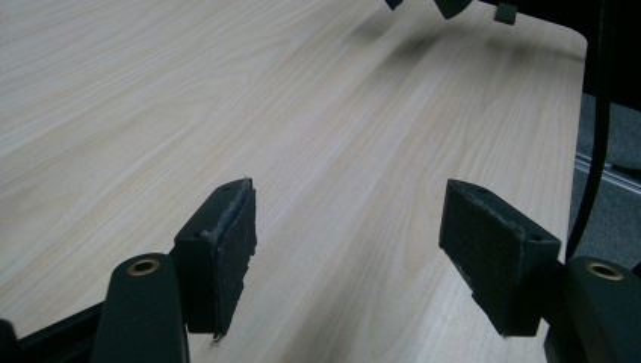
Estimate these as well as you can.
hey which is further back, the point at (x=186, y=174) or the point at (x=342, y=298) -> the point at (x=186, y=174)
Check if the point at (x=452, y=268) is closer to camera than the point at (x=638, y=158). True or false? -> true
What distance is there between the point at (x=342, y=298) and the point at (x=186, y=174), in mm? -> ~110 millimeters
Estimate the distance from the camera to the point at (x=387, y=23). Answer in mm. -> ~318 millimeters
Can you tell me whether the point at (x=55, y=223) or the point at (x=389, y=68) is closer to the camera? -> the point at (x=55, y=223)
